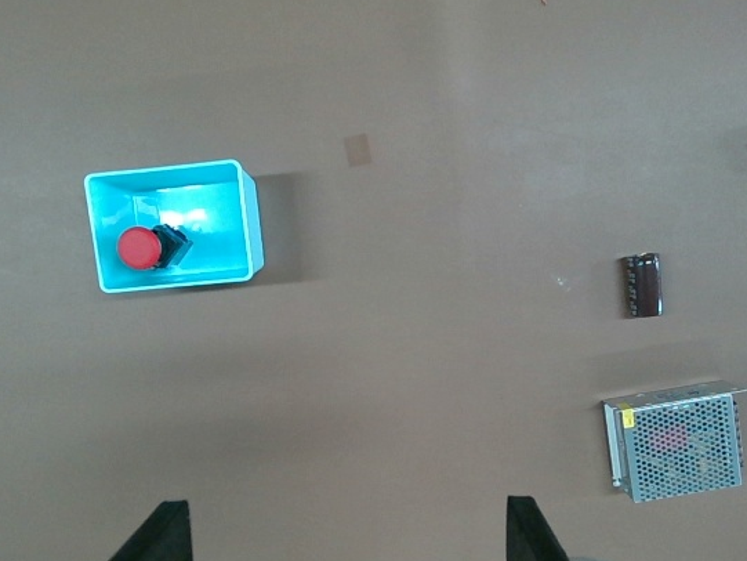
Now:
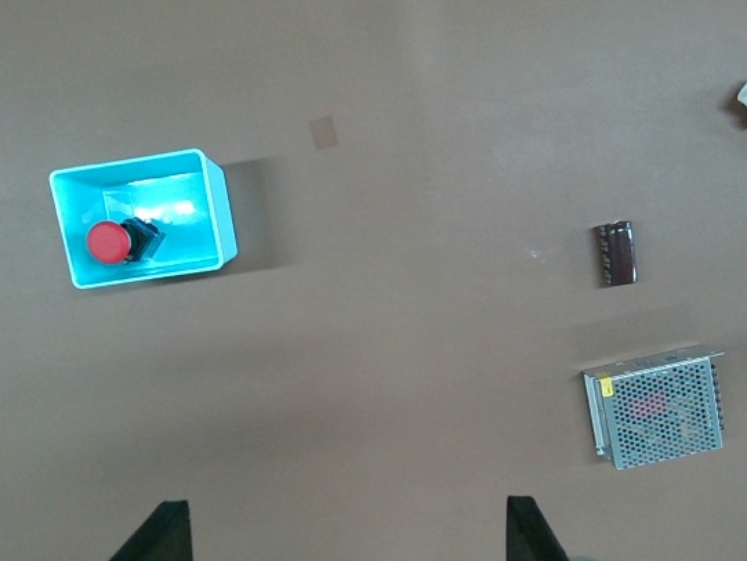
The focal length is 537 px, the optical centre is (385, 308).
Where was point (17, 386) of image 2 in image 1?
[32, 386]
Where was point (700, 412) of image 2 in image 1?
[720, 448]
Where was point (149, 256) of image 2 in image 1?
[176, 263]
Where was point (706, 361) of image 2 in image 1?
[728, 397]
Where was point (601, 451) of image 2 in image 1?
[617, 482]
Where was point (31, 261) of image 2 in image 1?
[56, 262]
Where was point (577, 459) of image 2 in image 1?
[594, 489]
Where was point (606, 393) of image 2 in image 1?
[627, 424]
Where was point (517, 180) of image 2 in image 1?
[547, 207]
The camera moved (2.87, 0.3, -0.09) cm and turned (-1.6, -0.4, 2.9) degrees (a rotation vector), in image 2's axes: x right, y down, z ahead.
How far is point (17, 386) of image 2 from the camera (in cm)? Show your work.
In image 1: (32, 386)
Lens distortion: small
With the camera's turn undone = (32, 386) rotated by (1.6, 0.4, -2.9) degrees = (43, 388)
Shift in x = 43 - 17 = 26 px
Pixels from centre = 43 - 385 = -342 px
Depth = (focal length · move right - pixels from centre · move ahead) / shift = (537 · 2.87 - (-342) · (-0.09)) / 26 = (1541.19 - 30.78) / 26 = 1510.41 / 26 = 58.1 cm
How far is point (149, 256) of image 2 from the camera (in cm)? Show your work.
In image 1: (176, 263)
Lens distortion: small
With the camera's turn undone = (176, 263) rotated by (1.6, 0.4, -2.9) degrees = (177, 259)
Shift in x = 177 - 149 = 28 px
Pixels from centre = 177 - 385 = -208 px
Depth = (focal length · move right - pixels from centre · move ahead) / shift = (537 · 2.87 - (-208) · (-0.09)) / 28 = (1541.19 - 18.72) / 28 = 1522.47 / 28 = 54.4 cm
